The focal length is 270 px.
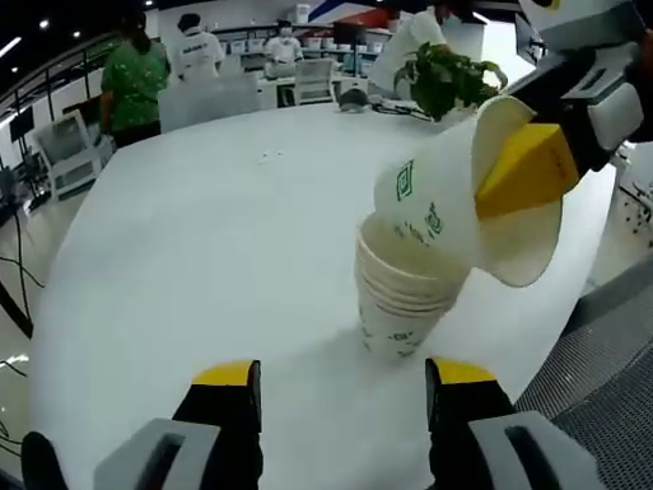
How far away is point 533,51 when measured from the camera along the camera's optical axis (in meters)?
1.184

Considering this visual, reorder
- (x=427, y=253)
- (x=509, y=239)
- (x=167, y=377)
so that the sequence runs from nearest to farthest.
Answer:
(x=509, y=239), (x=427, y=253), (x=167, y=377)

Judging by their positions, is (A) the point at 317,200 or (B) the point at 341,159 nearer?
(A) the point at 317,200

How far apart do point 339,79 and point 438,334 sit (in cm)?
322.6

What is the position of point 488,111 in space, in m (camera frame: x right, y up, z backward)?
(0.059, 0.049, -0.077)

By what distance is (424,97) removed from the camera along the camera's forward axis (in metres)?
0.709

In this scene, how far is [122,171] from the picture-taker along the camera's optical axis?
59.0 centimetres

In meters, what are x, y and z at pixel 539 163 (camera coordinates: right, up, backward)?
(0.074, 0.028, -0.069)

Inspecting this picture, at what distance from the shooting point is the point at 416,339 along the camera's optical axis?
7.12 inches

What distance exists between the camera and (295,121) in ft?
2.765

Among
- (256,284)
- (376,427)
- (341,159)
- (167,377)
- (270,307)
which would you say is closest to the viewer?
(376,427)

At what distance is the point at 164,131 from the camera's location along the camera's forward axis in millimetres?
850

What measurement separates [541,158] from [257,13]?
16.693 feet

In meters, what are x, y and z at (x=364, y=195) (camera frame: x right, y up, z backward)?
(0.061, 0.080, -0.426)

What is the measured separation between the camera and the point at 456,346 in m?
0.214

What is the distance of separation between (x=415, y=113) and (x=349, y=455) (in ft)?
3.793

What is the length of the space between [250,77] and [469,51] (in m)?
5.630

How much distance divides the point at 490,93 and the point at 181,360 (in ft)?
3.012

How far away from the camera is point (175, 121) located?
85.5cm

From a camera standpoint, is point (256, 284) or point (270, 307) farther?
point (256, 284)

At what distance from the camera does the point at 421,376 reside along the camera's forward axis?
196 mm

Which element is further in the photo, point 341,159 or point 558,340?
point 341,159

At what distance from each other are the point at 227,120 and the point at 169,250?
2.603 feet
